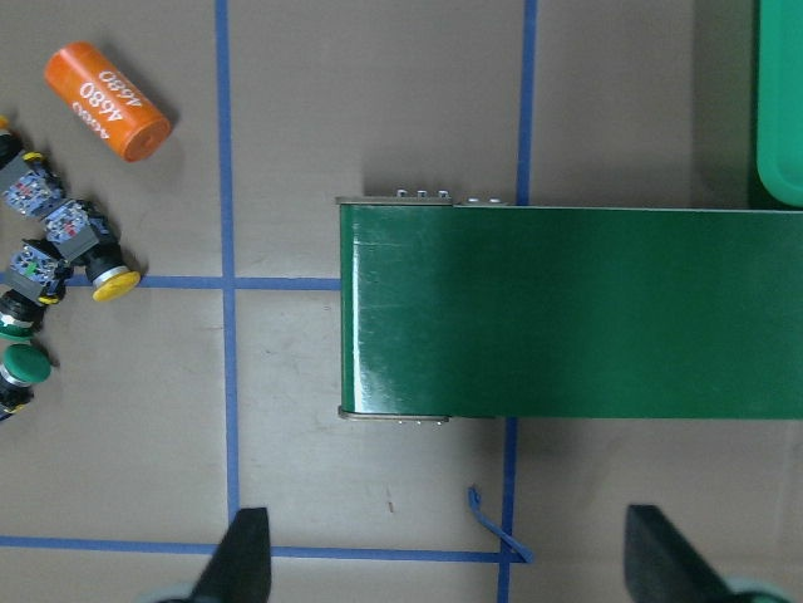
Does the orange cylinder fit in 2 cm of space side to side? Reply YES or NO.
NO
Find the distance between the orange cylinder and the camera.
41.7 cm
